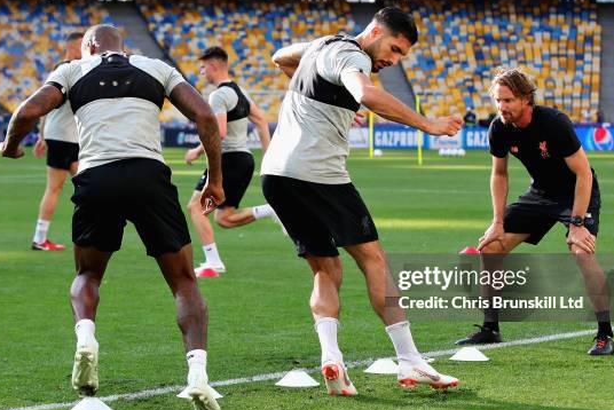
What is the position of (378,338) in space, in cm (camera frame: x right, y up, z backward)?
(50, -93, -954)

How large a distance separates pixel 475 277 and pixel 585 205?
1954 mm

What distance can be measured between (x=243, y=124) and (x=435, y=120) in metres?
6.91

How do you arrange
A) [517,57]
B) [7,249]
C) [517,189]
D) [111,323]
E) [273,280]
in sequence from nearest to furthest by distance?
[111,323] < [273,280] < [7,249] < [517,189] < [517,57]

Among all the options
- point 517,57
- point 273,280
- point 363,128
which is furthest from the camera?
point 517,57

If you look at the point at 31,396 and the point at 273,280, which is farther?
the point at 273,280

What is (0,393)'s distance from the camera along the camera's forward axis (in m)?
7.52

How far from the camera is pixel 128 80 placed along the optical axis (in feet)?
23.6

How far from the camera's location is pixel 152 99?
7249 millimetres

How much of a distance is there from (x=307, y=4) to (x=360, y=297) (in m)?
51.5

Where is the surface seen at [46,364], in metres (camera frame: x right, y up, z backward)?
(-1.61, -0.99, -8.51)

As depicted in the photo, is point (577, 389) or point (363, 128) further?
point (363, 128)

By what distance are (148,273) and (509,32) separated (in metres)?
49.1

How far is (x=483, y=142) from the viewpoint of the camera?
5035 cm

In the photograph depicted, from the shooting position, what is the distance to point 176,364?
333 inches

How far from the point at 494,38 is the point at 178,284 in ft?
180

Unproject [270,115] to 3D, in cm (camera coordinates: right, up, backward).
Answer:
(-150, 374, -5716)

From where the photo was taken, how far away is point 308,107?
753 cm

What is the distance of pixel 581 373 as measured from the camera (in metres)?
8.04

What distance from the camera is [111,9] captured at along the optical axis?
60751 mm

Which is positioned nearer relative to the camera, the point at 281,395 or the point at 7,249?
the point at 281,395

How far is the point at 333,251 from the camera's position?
7889 millimetres

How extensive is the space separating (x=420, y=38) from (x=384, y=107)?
2173 inches
